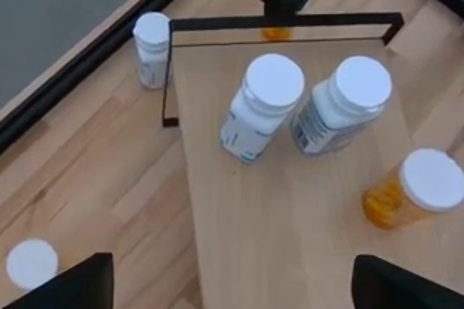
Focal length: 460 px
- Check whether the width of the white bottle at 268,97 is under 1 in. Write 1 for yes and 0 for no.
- 0
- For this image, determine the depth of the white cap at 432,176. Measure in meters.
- 0.307 m
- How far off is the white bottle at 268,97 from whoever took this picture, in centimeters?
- 29.7 cm
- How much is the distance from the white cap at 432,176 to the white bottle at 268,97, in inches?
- 4.8 in
